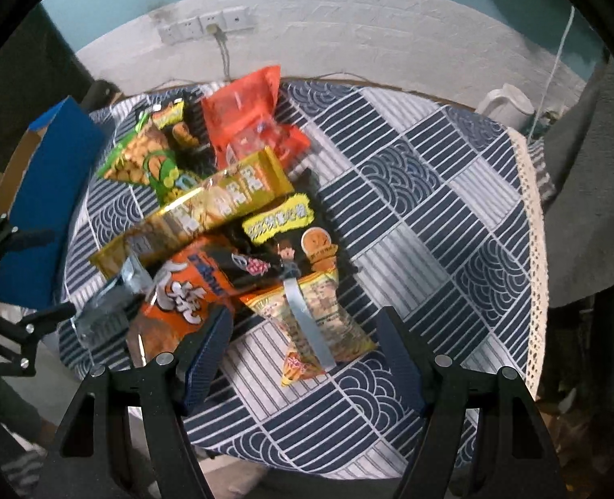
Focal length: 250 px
(1) What distance separates the spot at <137, 158> from the camera in millimeters? Tell me briefly.
Solution: I'd estimate 179 mm.
(2) Tell me if the spot at <336, 132> is farther away than the yellow-black bag seen at <309, 304>.
Solution: yes
(3) Which one is more in the foreground, the spot at <254, 363> or the cloth seen at <455, 195>? Tell me briefly.
Solution: The spot at <254, 363>, by the look of it.
(4) Which one is deeper in the image, the spot at <176, 226> or the orange bag seen at <184, 304>? Tell me briefly.
Solution: The spot at <176, 226> sits farther back.
